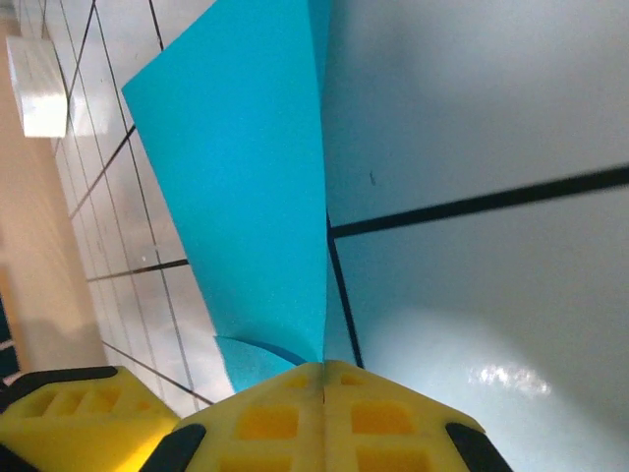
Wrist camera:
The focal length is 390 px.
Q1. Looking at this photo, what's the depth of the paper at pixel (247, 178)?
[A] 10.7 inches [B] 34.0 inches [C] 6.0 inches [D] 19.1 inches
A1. C

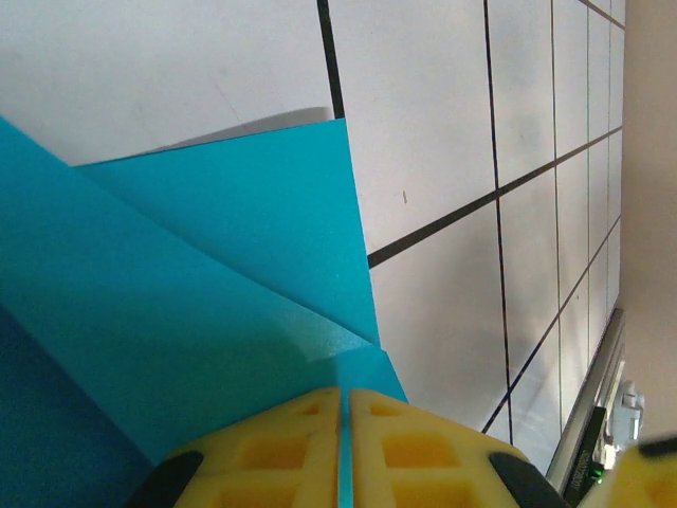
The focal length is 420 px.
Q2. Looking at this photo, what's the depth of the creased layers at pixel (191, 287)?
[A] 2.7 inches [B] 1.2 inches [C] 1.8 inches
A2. A

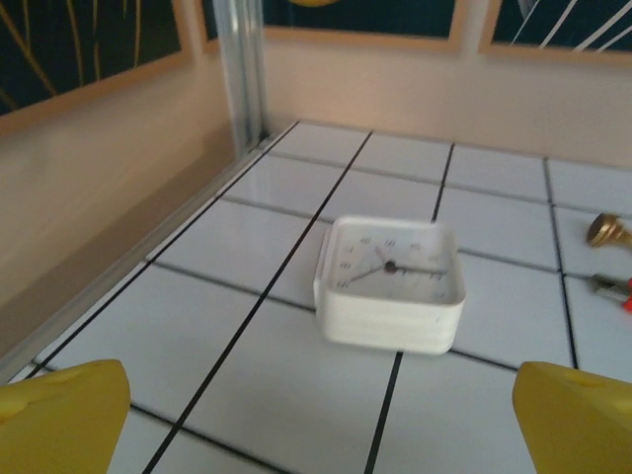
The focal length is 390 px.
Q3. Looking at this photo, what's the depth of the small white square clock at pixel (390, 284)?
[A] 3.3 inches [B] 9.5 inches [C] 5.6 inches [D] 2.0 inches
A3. B

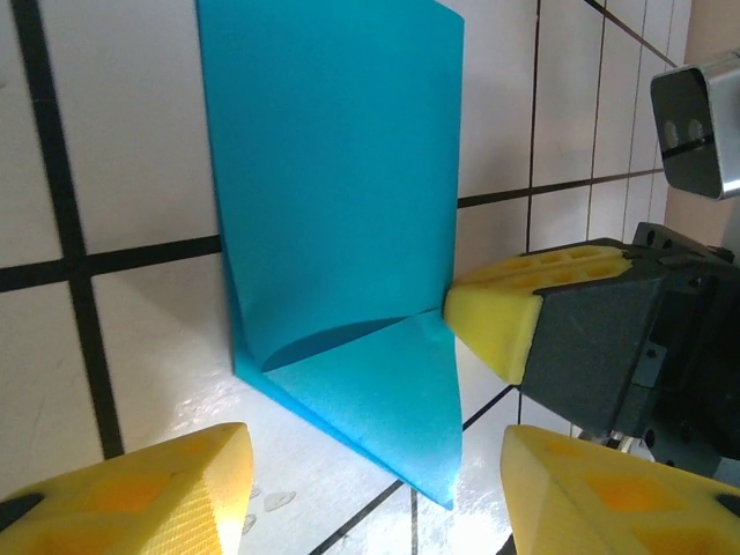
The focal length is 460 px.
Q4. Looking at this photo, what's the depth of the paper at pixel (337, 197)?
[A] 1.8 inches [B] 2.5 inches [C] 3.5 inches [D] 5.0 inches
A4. D

